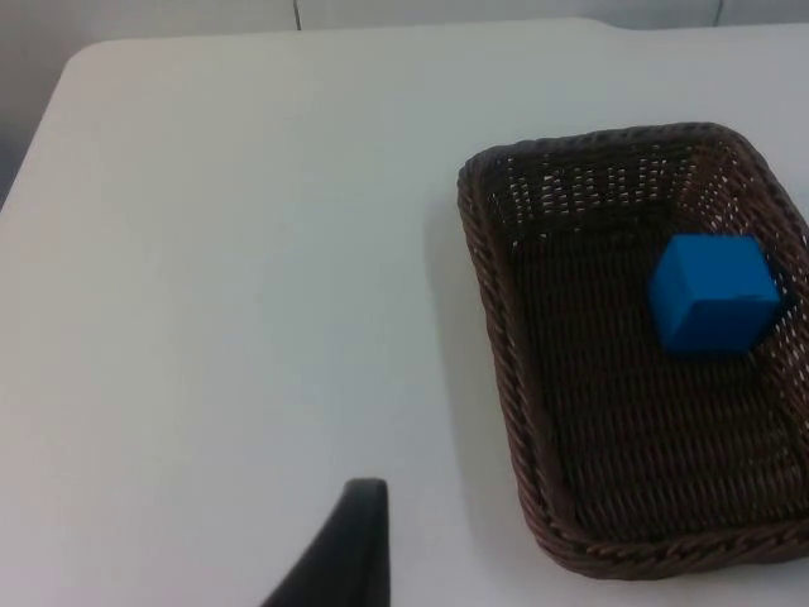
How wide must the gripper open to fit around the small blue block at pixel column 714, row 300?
7.5 centimetres
